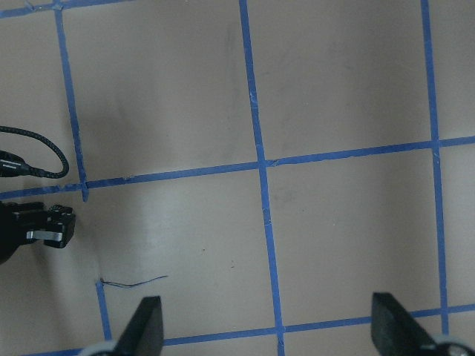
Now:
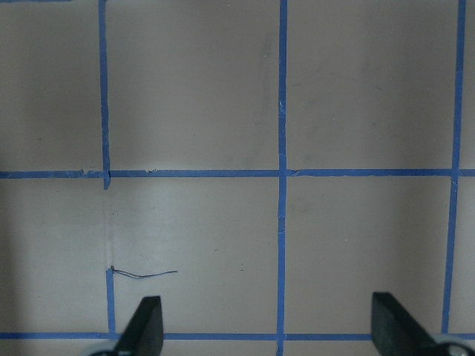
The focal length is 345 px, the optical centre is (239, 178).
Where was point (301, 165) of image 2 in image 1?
[279, 154]
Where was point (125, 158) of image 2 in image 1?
[100, 167]
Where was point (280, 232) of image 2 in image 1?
[266, 224]
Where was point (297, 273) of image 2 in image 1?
[289, 263]
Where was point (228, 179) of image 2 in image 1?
[207, 176]
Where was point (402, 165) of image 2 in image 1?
[381, 142]
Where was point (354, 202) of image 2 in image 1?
[337, 186]
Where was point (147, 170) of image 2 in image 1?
[124, 177]
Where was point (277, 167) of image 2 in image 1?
[255, 159]
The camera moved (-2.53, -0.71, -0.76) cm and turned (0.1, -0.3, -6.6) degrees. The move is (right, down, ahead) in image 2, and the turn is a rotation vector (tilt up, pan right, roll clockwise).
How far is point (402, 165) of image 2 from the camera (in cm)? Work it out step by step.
Match in image 1: (381, 142)
Lens distortion: small
With the camera's turn undone = (381, 142) rotated by (-0.1, 0.3, 6.6) degrees = (386, 159)
Shift in x = 386 − 402 = -16 px
Pixels from centre = 386 − 239 = 147 px
Depth = (focal length × move right − pixels from centre × move ahead) ÷ shift = (345 × (-2.53) − 147 × (-0.76)) ÷ (-16) = (-872.85 − (-111.72)) ÷ (-16) = -761.13 ÷ (-16) = 47.6 cm
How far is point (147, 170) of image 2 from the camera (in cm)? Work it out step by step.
Match in image 1: (124, 177)
Lens distortion: small
With the camera's turn undone = (124, 177) rotated by (-0.1, 0.3, 6.6) degrees = (127, 165)
Shift in x = 127 − 147 = -20 px
Pixels from centre = 127 − 239 = -112 px
Depth = (focal length × move right − pixels from centre × move ahead) ÷ shift = (345 × (-2.53) − (-112) × (-0.76)) ÷ (-20) = (-872.85 − 85.12) ÷ (-20) = -957.97 ÷ (-20) = 47.9 cm
